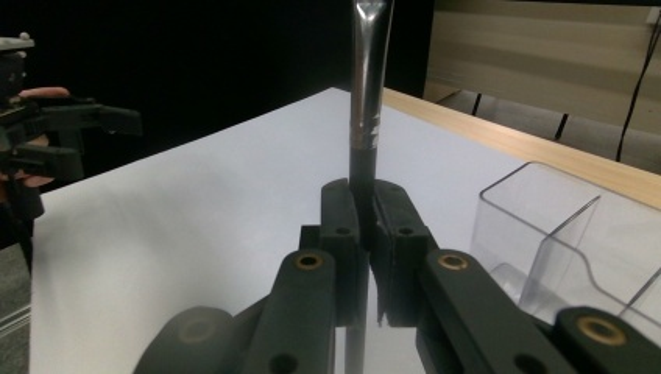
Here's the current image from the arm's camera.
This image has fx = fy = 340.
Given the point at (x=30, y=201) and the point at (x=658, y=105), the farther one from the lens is the point at (x=658, y=105).
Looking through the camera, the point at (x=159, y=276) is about 31.1 cm away.
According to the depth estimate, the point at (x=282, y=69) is 95.1 cm from the camera.
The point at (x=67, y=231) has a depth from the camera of 38.1 cm.
